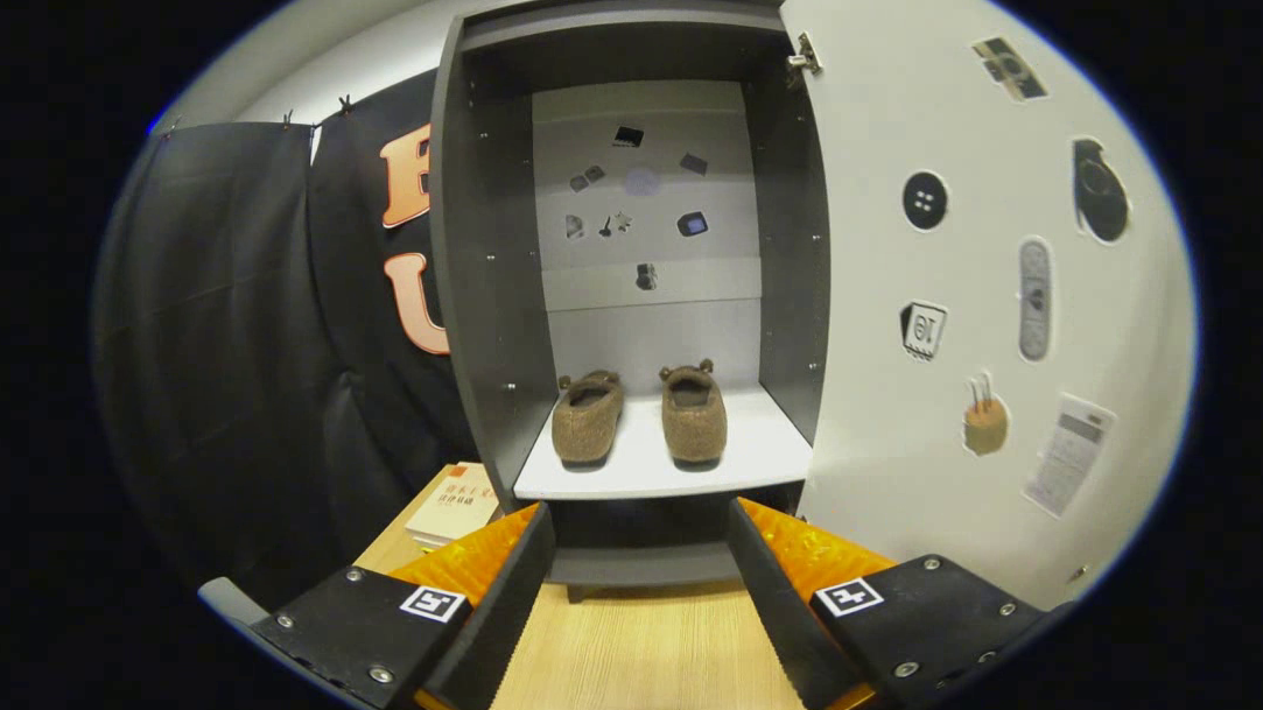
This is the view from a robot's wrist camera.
(1) Pulled directly away from the camera, would the book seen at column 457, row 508 lead the way ahead of the brown fuzzy shoe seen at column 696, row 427?
Solution: yes
(2) Which way, left or right in the camera's view, would the book move if kicked on the side turned away from the brown fuzzy shoe?
Solution: right
(3) Suppose the camera faces due south. Is the brown fuzzy shoe on the east or west side of the book?
Solution: west
(4) If the brown fuzzy shoe and the book were slid sideways until both sat on one line of sight from the camera, which would be hidden behind the other, the book or the brown fuzzy shoe?
Solution: the book
